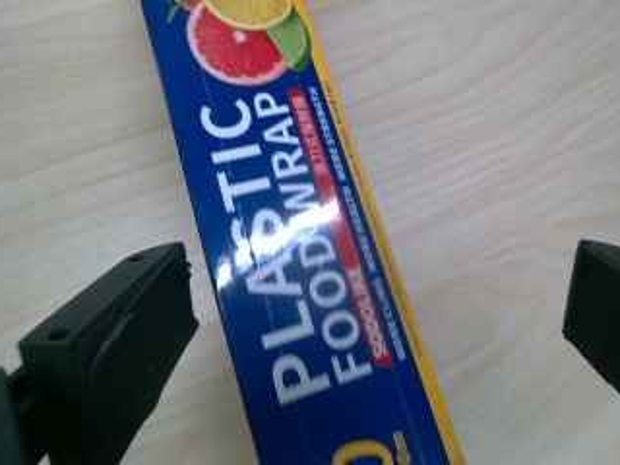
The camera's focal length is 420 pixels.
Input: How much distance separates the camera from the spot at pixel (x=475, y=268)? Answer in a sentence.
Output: The spot at pixel (x=475, y=268) has a depth from the camera of 181 millimetres.
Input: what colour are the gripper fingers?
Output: black
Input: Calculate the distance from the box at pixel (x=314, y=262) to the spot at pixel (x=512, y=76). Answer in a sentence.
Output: In the real scene, the box at pixel (x=314, y=262) and the spot at pixel (x=512, y=76) are separated by 171 millimetres, point to point.
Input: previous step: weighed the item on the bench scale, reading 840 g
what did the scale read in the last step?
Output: 840 g
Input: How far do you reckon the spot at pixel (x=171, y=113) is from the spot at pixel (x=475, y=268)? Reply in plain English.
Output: Straight-line distance, the spot at pixel (x=171, y=113) to the spot at pixel (x=475, y=268): 136 millimetres.
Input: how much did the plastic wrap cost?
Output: Can't tell, no price is visible in the photo.
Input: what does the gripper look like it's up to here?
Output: lining up to grasp a box
